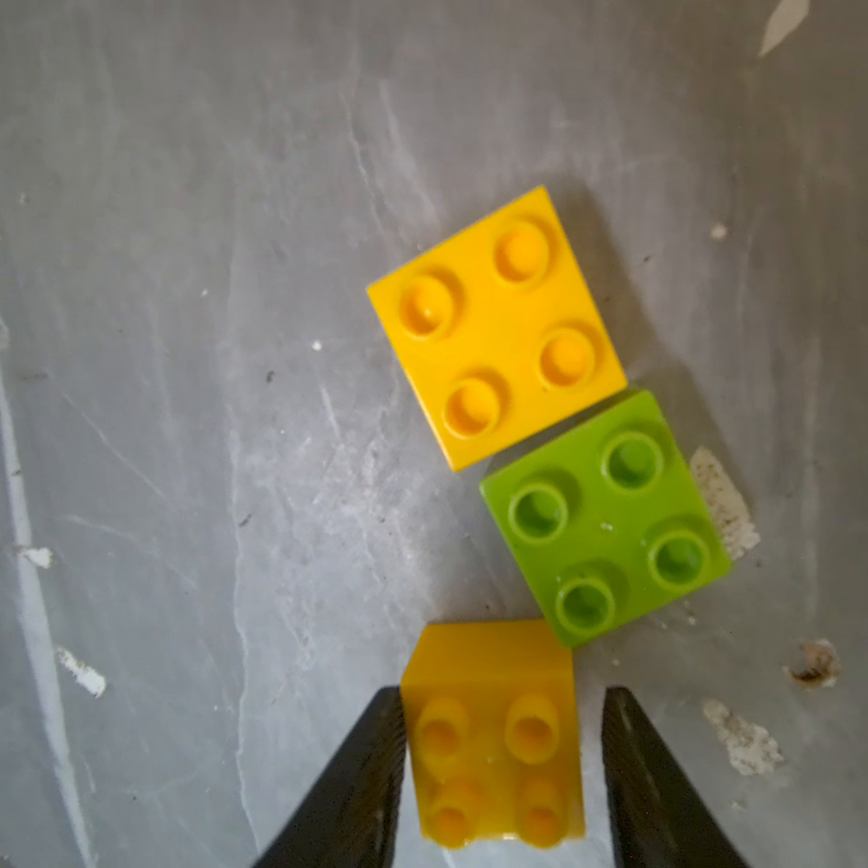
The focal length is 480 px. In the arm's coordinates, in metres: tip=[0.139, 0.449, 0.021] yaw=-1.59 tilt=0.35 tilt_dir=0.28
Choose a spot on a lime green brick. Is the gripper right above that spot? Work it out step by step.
Lime green brick: pixel (606, 518)
Spot straight below the gripper: (499, 712)
Error right in the picture ~ 0.018 m
Error up in the picture ~ 0.040 m
Picture right, in the arm's axes = (cos(yaw), sin(yaw)) = (cos(-1.59), sin(-1.59)) = (-0.019, -1.000)
Picture up, in the arm's axes = (-sin(yaw), cos(yaw)) = (1.000, -0.019)
Move = error right * picture right + error up * picture up = 0.018 * (-0.019, -1.000) + 0.040 * (1.000, -0.019) = (0.040, -0.019) m
Goal = tip + move = (0.139, 0.449) + (0.040, -0.019) = (0.179, 0.430) m
Distance to move = sqrt(0.040**2 + (-0.019)**2) = 0.044 m
Lined up (within 0.02 m)? 0.044 >= 0.02, so no
